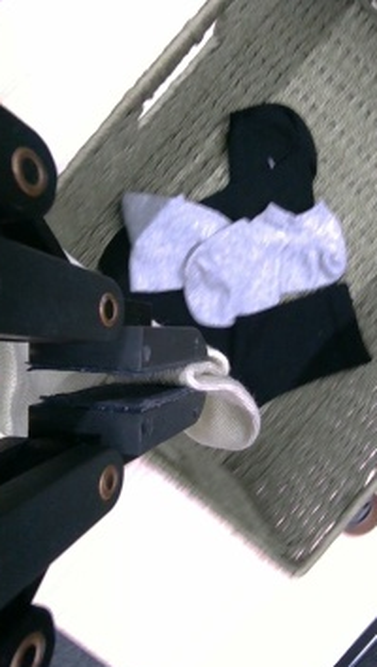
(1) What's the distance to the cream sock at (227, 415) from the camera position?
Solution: 155 mm from the camera.
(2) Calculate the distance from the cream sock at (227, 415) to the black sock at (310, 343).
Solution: Roughly 213 mm in a straight line.
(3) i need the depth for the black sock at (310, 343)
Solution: Looks like 348 mm.
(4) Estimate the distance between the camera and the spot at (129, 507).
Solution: Close to 355 mm.
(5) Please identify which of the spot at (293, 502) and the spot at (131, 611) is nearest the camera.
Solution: Should be the spot at (293, 502).
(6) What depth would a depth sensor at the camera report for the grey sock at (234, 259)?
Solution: 320 mm.
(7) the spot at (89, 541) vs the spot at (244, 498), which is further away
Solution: I think the spot at (89, 541).
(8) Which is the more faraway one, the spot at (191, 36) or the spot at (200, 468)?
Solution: The more distant is the spot at (200, 468).
